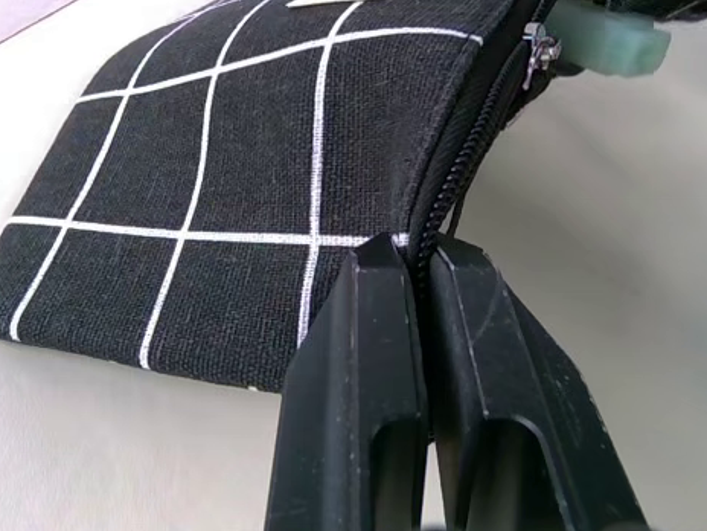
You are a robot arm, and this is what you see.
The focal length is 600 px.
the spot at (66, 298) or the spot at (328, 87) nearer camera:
The spot at (328, 87)
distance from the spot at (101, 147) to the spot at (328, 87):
8.1 cm
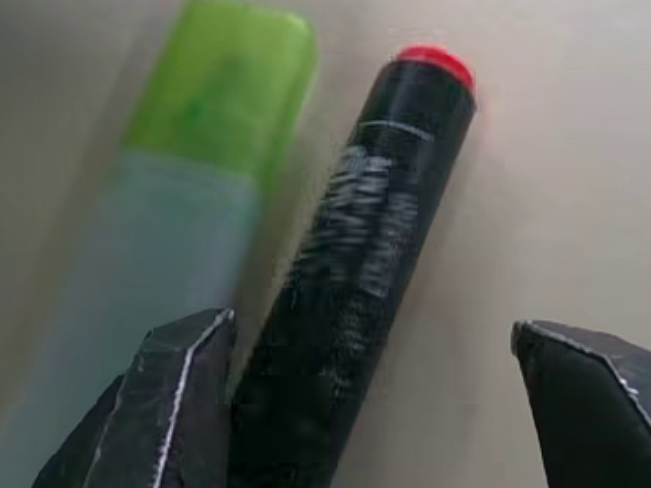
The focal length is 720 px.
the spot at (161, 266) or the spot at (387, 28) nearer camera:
The spot at (161, 266)
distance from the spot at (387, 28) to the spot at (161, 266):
7.1 cm
